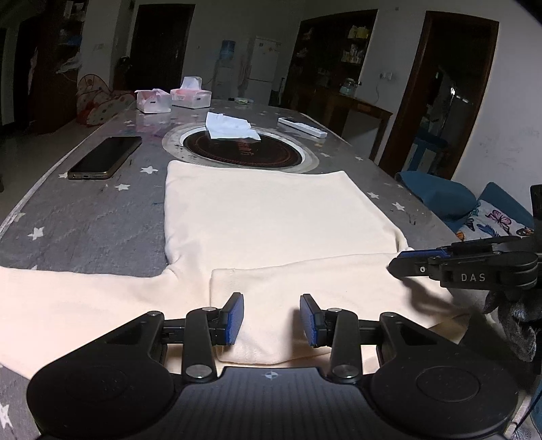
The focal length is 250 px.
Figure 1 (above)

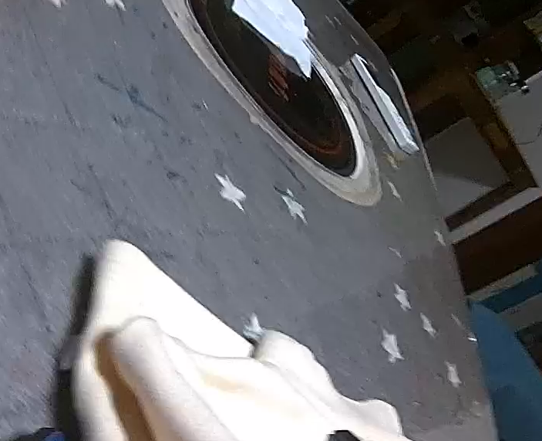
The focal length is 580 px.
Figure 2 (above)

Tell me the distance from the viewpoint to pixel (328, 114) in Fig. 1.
203.6cm
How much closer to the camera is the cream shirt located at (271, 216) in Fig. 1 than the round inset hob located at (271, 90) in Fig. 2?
21.0cm
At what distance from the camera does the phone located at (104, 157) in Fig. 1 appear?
31.1cm
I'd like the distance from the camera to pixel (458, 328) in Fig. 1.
18.5cm
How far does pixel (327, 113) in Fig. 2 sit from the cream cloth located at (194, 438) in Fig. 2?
47.4cm
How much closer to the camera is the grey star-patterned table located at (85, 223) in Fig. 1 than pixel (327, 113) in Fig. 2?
37.4cm
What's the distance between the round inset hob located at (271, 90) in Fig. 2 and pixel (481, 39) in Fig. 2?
359.9cm
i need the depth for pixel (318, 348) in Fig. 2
30.9cm
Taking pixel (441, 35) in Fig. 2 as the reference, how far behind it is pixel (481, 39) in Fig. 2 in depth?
120.8cm
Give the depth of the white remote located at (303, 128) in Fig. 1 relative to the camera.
67.5cm
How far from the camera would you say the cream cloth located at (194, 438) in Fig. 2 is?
14.4cm
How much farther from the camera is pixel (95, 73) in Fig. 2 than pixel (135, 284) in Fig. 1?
11.8cm
